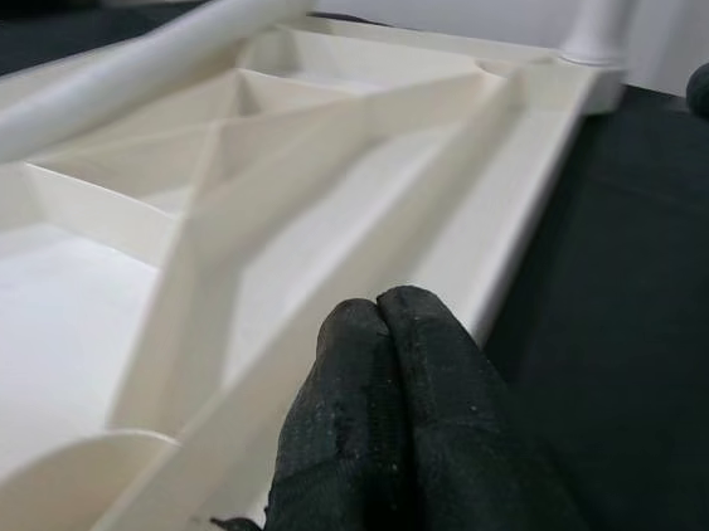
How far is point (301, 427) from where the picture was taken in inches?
2.50

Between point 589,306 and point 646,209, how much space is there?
0.326 feet

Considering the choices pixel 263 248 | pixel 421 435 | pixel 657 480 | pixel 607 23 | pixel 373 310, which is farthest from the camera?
pixel 607 23

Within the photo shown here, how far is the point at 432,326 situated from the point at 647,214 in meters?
0.259

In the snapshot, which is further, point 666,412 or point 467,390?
point 666,412

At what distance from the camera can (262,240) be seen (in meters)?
0.227

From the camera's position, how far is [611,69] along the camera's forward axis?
1.200 ft

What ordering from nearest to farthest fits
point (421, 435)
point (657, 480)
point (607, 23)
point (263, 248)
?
point (421, 435), point (657, 480), point (263, 248), point (607, 23)

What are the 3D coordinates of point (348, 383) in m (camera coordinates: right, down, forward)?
(-0.001, 0.015, 0.066)

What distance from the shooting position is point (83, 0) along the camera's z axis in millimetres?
865

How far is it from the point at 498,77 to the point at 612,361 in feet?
0.714

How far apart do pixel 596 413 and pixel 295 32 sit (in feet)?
1.138

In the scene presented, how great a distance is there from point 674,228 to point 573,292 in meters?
0.092

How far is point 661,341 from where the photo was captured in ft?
0.700

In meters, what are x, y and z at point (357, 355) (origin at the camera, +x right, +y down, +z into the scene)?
(0.000, 0.012, 0.071)

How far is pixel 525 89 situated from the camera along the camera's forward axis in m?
0.361

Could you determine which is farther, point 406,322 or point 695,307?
point 695,307

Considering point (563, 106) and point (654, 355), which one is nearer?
point (654, 355)

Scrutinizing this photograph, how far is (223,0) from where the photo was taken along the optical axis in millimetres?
363

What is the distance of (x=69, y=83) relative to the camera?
0.259 meters

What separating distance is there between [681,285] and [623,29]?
0.217 meters

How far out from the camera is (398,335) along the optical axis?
78 millimetres

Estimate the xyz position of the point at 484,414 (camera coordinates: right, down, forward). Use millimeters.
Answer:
(16, 18, 62)
